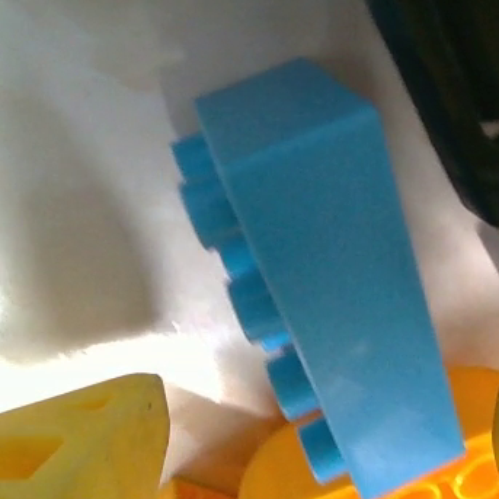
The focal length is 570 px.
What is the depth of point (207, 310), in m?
0.105
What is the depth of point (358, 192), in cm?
6.6
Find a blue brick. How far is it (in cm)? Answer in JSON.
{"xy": [316, 249], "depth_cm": 6.7}
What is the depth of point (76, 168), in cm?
8.8
